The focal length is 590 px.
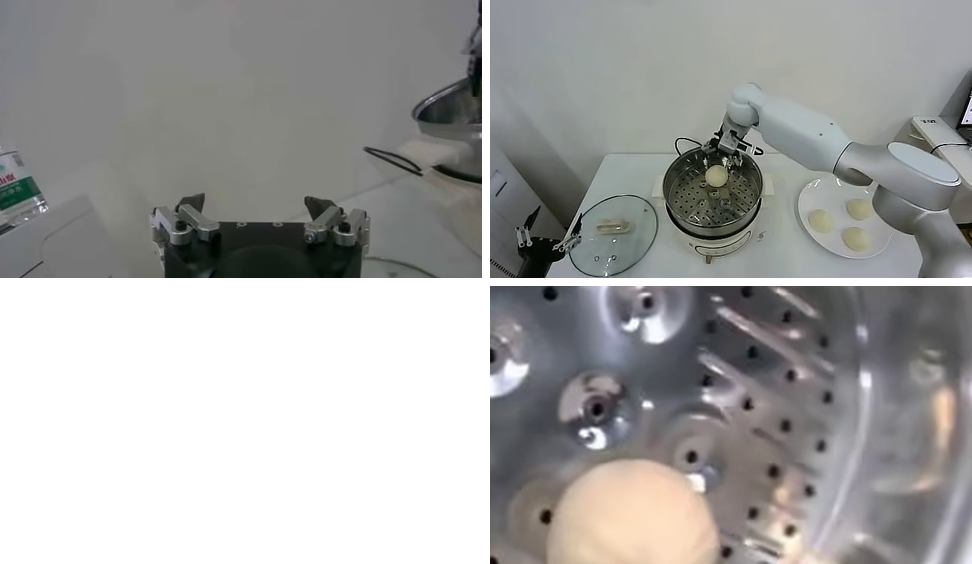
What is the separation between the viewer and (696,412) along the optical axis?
0.891 feet

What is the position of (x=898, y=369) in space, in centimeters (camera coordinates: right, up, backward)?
(7.6, 2.5, -28.8)

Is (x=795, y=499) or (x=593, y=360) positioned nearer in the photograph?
(x=593, y=360)

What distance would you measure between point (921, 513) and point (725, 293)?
13.1cm

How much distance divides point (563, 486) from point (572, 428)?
0.084 ft

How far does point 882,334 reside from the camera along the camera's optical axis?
28.9 centimetres

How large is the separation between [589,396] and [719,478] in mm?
73

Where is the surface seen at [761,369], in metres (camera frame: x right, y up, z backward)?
(0.013, 0.026, -0.285)

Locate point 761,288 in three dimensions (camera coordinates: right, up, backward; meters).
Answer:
(0.013, 0.063, -0.281)

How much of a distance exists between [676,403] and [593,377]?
0.041m

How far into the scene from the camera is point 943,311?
0.261 metres

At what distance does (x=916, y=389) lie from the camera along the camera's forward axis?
28.2 cm

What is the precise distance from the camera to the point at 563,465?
245 mm

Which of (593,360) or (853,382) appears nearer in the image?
(593,360)

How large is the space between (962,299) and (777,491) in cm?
11.6

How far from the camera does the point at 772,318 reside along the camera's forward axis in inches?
11.22

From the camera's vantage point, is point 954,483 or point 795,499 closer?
point 954,483

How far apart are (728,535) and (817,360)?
0.095 m

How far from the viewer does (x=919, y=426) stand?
0.279m

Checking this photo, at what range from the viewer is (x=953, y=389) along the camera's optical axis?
0.264 m

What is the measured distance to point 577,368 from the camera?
24.5 centimetres
